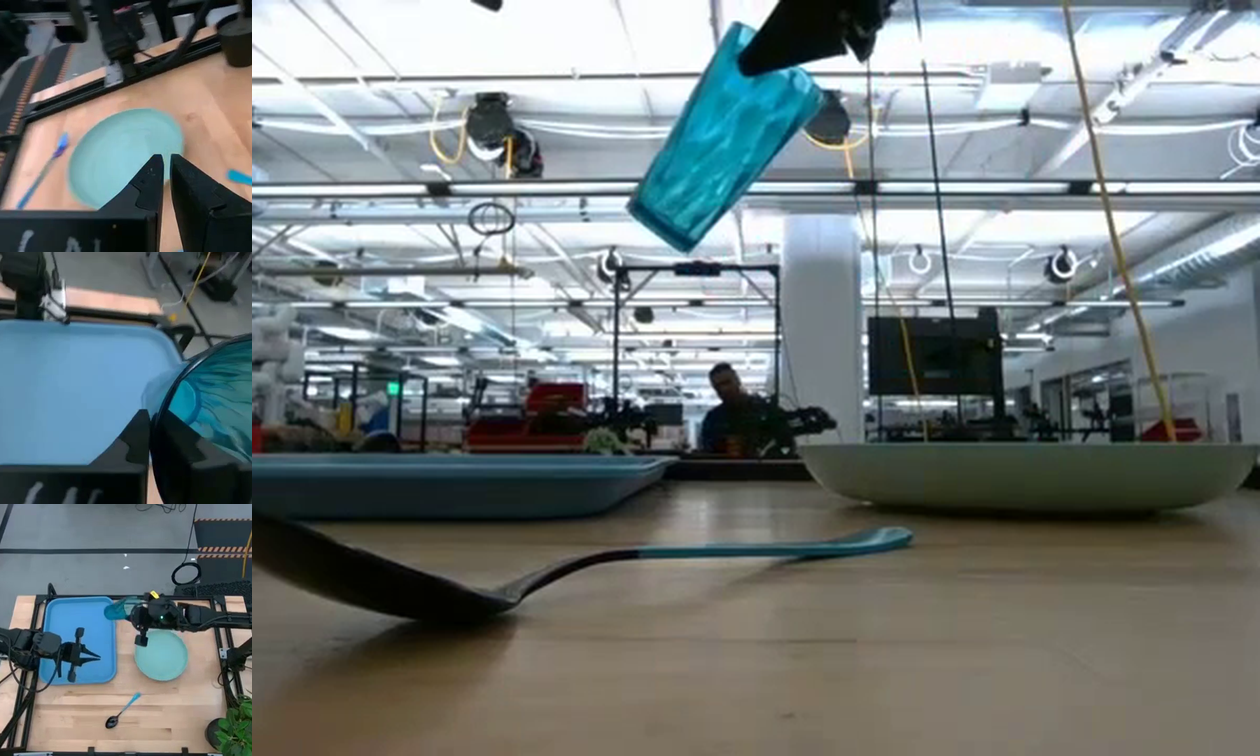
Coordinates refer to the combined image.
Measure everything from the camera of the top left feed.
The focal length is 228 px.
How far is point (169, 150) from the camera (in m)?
0.444
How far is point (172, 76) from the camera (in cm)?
63.8
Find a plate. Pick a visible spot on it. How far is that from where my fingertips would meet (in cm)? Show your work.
Where the fingertips would meet: pixel (167, 167), depth: about 11.0 cm
Plate: pixel (124, 154), depth: about 48.8 cm
Forward = object depth - fingertip depth = 48.8 - 11.0 = 37.8 cm
Right of the fingertips: about -5.7 cm
Down from the fingertips: about 3.7 cm
Distance = sqrt(forward^2 + right^2 + down^2) = sqrt(37.8^2 + (-5.7)^2 + 3.7^2) = 38.4 cm
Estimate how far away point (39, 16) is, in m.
0.180
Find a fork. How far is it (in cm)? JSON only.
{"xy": [61, 146], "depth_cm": 57.0}
